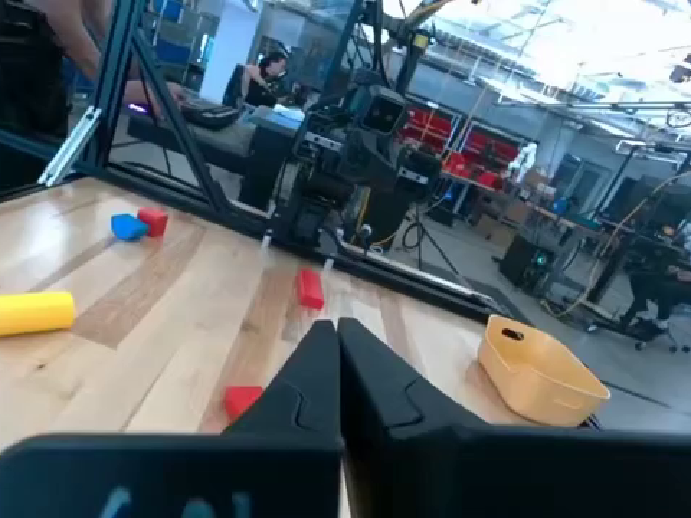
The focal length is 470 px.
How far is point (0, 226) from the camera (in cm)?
49.3
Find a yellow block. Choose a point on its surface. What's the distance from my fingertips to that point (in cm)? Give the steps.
Where the fingertips would meet: pixel (330, 342), depth ≈ 10.9 cm
Yellow block: pixel (20, 314), depth ≈ 34.5 cm
Forward = object depth − fingertip depth = 34.5 − 10.9 = 23.6 cm
Right of the fingertips ≈ -20.7 cm
Down from the fingertips ≈ 2.0 cm
Straight-line distance = √(forward² + right² + down²) = √(23.6² + (-20.7)² + 2.0²) = 31.5 cm
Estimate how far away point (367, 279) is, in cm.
76.4
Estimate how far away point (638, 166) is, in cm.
393.1
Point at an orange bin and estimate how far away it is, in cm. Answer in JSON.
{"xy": [547, 386], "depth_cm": 50.0}
